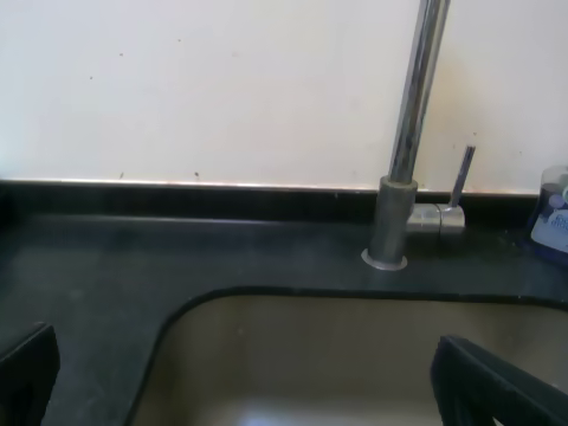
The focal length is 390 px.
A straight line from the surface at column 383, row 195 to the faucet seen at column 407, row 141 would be 57 mm long.
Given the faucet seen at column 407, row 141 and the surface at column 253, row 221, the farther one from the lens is the surface at column 253, row 221.
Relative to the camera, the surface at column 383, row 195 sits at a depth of 397 mm.
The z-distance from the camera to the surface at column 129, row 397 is 263 mm.
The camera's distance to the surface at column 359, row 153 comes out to 484 mm.
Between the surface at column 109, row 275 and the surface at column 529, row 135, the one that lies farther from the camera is the surface at column 529, row 135.
